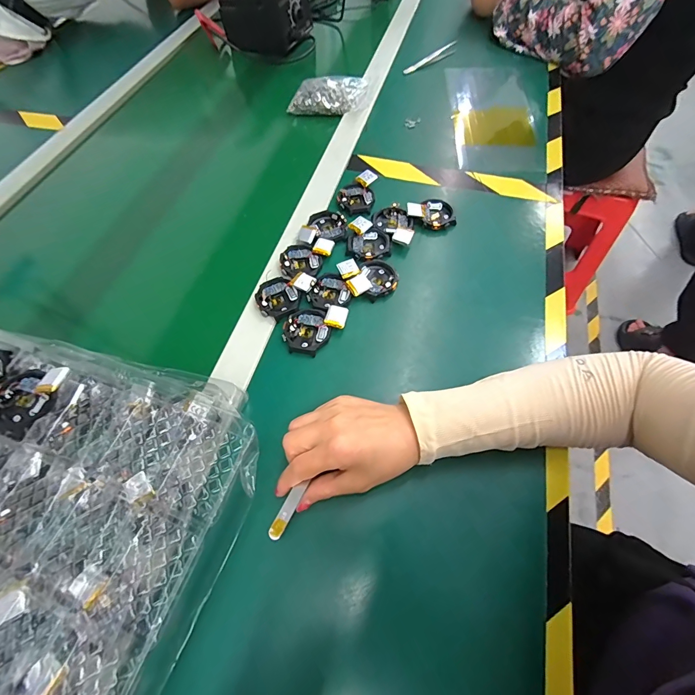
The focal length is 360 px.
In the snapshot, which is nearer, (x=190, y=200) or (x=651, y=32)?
(x=651, y=32)

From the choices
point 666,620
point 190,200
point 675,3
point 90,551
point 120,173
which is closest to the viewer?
point 90,551

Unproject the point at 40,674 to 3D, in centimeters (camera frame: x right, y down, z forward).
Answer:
(-18.9, 20.2, 22.2)

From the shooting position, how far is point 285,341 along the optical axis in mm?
371

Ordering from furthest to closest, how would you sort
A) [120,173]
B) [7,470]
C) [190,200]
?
[190,200], [120,173], [7,470]

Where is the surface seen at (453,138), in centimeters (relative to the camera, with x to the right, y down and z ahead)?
(16.5, -32.7, 56.3)

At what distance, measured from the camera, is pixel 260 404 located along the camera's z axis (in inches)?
13.44

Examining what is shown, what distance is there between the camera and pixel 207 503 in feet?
0.817

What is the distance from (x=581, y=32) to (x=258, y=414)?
0.815 m

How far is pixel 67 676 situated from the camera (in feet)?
0.710

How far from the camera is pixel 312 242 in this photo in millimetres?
435

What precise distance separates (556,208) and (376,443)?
413 mm

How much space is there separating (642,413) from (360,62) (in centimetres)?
99.0

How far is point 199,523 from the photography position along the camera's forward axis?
0.244 meters

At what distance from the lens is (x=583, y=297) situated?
1331 millimetres

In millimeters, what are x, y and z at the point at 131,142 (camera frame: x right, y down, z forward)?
(-499, -473, 833)

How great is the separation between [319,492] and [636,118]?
1036 mm

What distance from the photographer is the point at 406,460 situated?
0.912ft

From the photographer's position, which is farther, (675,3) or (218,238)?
(218,238)

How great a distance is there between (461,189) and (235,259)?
65.8cm

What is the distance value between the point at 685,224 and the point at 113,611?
7.129ft

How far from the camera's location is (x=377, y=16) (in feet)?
2.908

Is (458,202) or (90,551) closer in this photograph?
(90,551)
